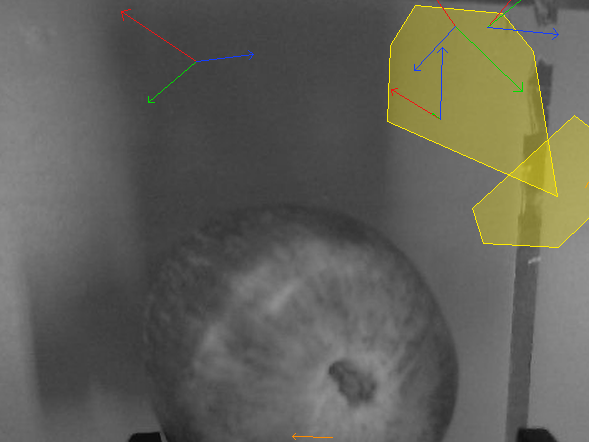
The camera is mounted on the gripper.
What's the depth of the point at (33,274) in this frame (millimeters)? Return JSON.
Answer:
{"value_mm": 157}
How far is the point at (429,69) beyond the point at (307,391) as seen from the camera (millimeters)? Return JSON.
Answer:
{"value_mm": 67}
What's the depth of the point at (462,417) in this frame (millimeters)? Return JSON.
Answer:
{"value_mm": 210}
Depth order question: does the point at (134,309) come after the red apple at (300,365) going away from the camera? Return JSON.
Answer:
{"value": true}
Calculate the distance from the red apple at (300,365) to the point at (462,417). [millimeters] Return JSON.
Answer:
{"value_mm": 120}
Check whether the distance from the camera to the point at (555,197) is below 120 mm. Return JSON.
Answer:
{"value": false}
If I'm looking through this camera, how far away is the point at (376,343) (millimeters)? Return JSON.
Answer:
{"value_mm": 122}
